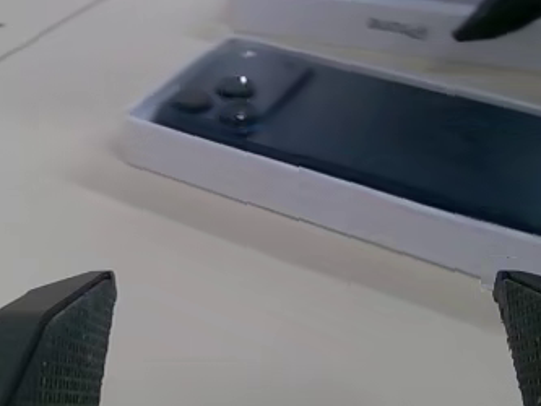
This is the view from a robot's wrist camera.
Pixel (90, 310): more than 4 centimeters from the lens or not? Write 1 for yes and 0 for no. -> 1
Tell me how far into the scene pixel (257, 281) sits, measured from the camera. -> 20.4 centimeters.
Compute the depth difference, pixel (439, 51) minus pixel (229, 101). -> 9.7 centimeters.
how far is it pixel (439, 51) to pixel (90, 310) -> 29.1 centimeters.
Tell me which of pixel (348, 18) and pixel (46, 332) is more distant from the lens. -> Pixel (348, 18).
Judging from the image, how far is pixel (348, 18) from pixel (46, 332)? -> 30.1 centimeters.
